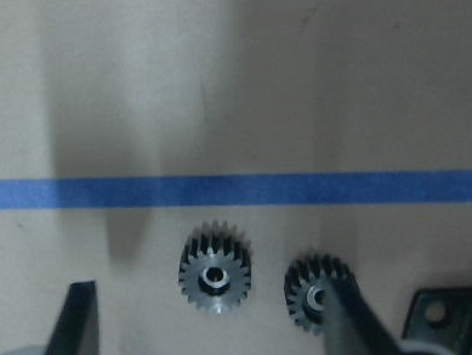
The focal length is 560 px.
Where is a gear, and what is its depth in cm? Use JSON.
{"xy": [306, 274], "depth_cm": 16.9}
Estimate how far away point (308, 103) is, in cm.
16.3
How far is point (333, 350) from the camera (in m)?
0.145
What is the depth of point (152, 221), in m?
0.176
